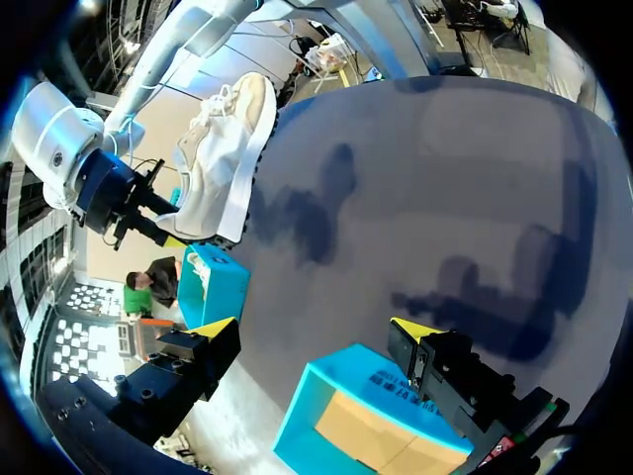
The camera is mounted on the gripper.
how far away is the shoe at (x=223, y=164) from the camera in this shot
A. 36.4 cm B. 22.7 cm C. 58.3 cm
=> B. 22.7 cm
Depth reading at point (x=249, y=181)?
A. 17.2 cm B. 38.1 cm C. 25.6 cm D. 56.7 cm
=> C. 25.6 cm
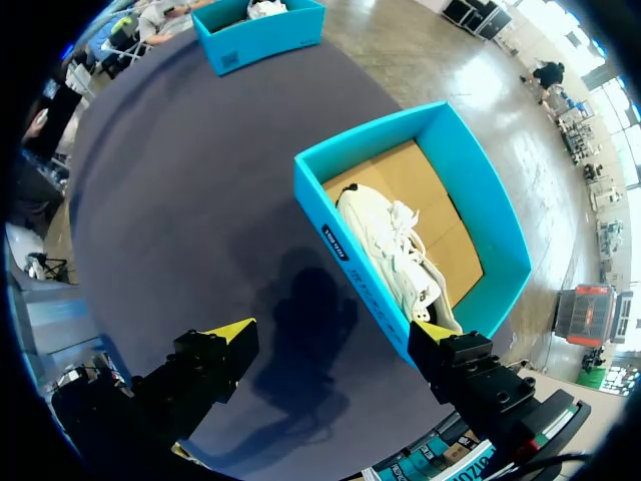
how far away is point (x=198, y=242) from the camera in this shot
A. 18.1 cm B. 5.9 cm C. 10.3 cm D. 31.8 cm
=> D. 31.8 cm
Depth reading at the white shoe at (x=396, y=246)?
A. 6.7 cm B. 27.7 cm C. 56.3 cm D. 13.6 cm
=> B. 27.7 cm
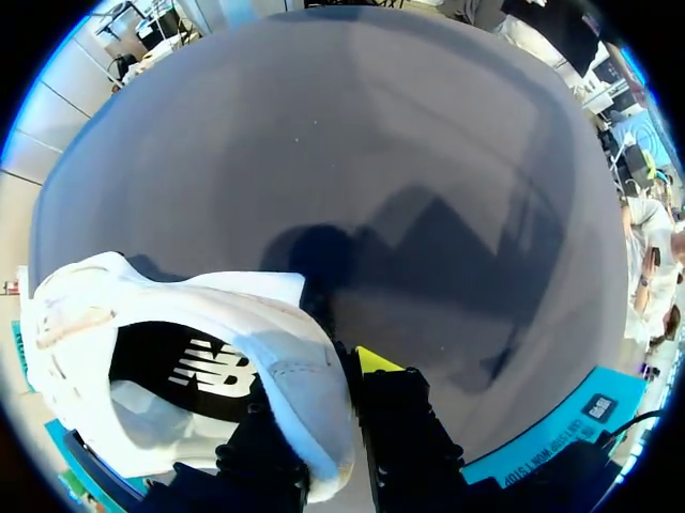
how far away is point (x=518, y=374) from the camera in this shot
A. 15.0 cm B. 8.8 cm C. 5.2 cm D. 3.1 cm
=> A. 15.0 cm
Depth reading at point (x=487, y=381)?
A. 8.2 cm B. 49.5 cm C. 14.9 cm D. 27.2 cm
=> C. 14.9 cm
